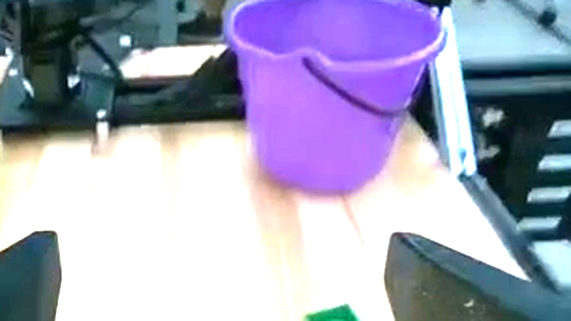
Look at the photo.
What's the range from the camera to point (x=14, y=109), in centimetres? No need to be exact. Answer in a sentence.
From the viewpoint of this photo, point (x=14, y=109) is 57 cm away.
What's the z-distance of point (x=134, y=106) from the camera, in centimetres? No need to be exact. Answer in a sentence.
From the viewpoint of this photo, point (x=134, y=106) is 59 cm away.
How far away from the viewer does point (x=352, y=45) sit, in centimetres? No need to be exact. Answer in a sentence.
From where the picture was taken, point (x=352, y=45) is about 56 cm away.
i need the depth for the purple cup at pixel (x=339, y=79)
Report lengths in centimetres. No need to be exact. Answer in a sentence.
The camera is separated from the purple cup at pixel (x=339, y=79) by 43 cm.
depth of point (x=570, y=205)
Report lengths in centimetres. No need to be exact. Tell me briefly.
In camera coordinates, point (x=570, y=205) has a depth of 74 cm.
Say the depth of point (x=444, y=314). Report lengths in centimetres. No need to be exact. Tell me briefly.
The distance from the camera to point (x=444, y=314) is 9 cm.
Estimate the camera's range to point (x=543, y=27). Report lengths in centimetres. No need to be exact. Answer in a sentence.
From the look of it, point (x=543, y=27) is 309 cm from the camera.
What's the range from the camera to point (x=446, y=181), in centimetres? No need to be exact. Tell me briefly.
The range from the camera to point (x=446, y=181) is 56 cm.
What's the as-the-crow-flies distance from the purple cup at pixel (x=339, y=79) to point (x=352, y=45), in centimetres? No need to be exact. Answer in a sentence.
The purple cup at pixel (x=339, y=79) and point (x=352, y=45) are 14 cm apart.
